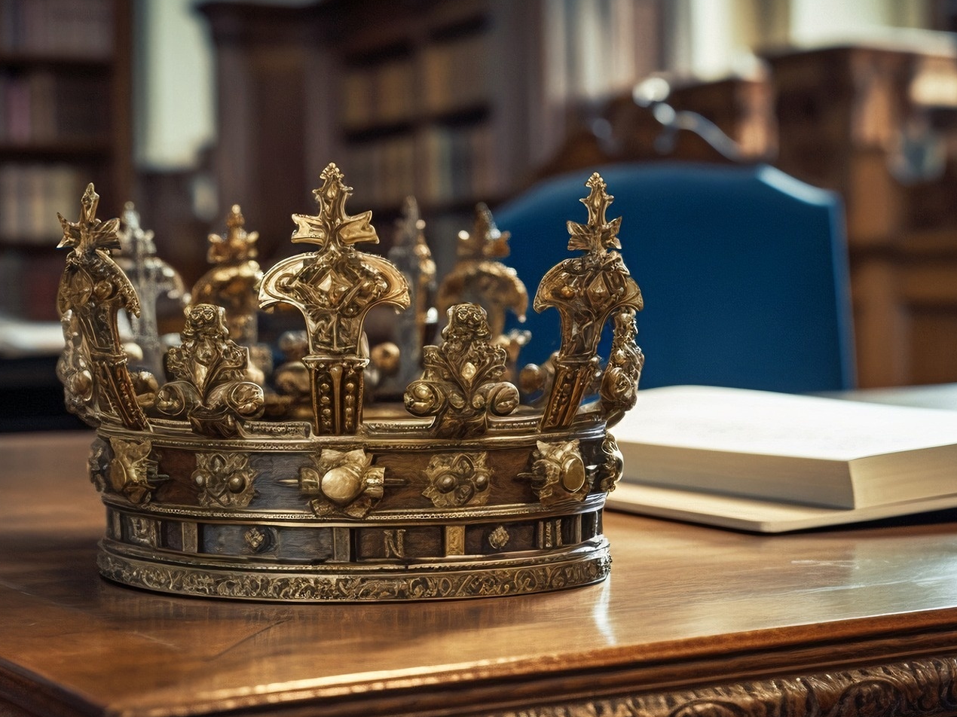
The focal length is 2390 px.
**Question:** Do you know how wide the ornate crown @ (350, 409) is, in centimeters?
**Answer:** 21.0 centimeters

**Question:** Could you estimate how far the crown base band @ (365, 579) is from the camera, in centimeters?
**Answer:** 89.8 centimeters

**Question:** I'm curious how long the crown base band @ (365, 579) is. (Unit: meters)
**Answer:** 0.190 meters

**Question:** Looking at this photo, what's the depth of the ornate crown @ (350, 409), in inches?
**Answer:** 35.3 inches

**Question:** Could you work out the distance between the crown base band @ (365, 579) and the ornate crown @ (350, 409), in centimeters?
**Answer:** 6.4 centimeters

